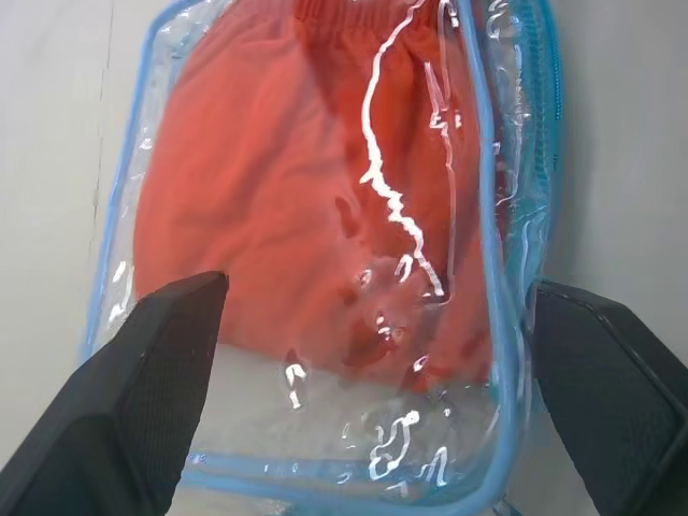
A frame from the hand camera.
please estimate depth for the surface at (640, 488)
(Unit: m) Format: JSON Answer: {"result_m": 0.063}
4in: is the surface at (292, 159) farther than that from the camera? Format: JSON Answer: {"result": true}
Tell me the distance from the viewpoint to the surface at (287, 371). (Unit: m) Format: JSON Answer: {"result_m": 0.142}
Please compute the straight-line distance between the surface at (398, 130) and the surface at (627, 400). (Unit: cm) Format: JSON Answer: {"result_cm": 8.9}
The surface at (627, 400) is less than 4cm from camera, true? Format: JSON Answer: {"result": false}
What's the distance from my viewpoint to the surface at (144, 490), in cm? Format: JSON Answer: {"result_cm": 6.4}
